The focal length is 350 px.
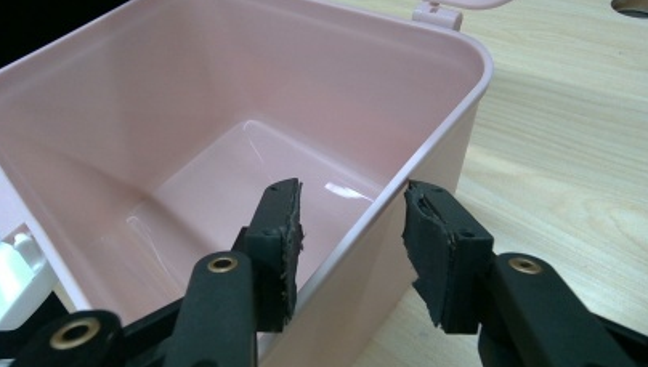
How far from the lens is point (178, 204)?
27.0 centimetres

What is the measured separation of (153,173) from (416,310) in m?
0.217

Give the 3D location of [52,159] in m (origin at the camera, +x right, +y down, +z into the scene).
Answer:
(-0.169, -0.015, 0.215)

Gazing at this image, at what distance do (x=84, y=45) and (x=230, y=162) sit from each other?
123 millimetres

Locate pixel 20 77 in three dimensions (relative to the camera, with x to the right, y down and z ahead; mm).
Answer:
(-166, -58, 189)

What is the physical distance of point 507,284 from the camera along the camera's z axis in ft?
0.203

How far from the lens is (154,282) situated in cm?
23.4

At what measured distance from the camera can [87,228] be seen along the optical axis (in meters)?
0.246

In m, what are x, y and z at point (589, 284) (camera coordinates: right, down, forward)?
(0.148, 0.056, 0.193)

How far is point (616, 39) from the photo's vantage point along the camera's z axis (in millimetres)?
314

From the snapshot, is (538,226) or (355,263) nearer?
(355,263)

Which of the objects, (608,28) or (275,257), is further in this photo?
(608,28)

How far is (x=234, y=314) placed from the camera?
0.182 feet

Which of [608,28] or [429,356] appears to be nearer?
[429,356]

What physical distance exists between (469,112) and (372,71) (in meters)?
0.093

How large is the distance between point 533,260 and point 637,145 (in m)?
0.254

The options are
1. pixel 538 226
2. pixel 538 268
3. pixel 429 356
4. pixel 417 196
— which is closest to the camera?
pixel 538 268

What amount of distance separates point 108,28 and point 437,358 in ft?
0.881

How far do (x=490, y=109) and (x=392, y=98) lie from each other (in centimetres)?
13.4

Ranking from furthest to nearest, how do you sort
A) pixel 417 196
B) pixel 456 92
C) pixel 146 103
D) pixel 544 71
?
pixel 544 71
pixel 146 103
pixel 456 92
pixel 417 196

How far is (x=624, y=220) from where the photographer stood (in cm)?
21.2

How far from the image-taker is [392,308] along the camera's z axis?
0.198 metres

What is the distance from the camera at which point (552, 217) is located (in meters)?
0.221
